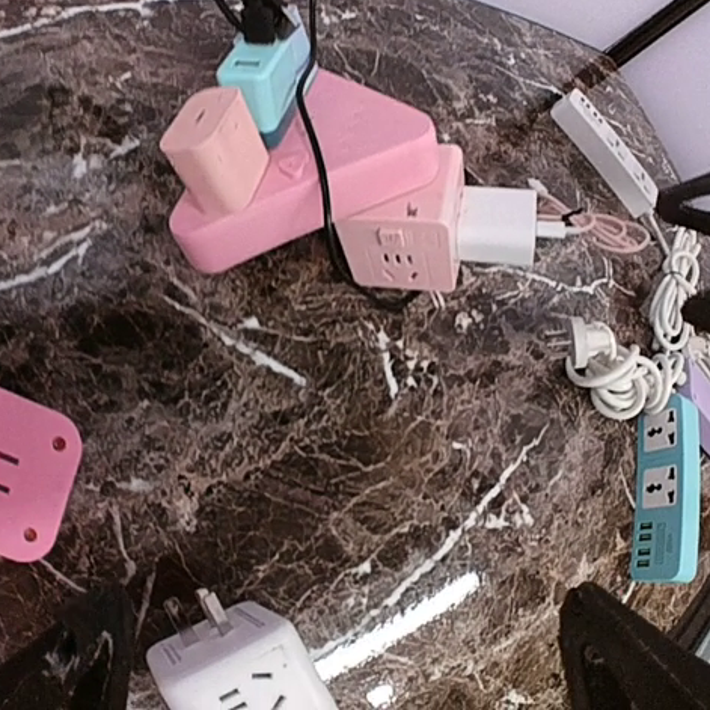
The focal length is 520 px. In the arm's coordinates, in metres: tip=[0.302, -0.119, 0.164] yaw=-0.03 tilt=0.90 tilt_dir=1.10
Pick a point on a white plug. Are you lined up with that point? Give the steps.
White plug: pixel (238, 661)
Going straight down, the gripper lands at: (198, 574)
Offset right in the picture ≈ 0.003 m
Offset up in the picture ≈ -0.028 m
Picture right, in the arm's axes = (cos(yaw), sin(yaw)) = (cos(-0.03), sin(-0.03)) = (1.000, -0.030)
Picture up, in the arm's axes = (-sin(yaw), cos(yaw)) = (0.030, 1.000)
Move = offset right × picture right + offset up × picture up = 0.003 × (1.000, -0.030) + (-0.028) × (0.030, 1.000) = (0.002, -0.028) m
New position = tip + move = (0.302, -0.119) + (0.002, -0.028) = (0.304, -0.147) m
Length of the move = √(0.002² + (-0.028)²) = 0.028 m
Lined up (within 0.02 m)? 0.028 ≥ 0.02, so no
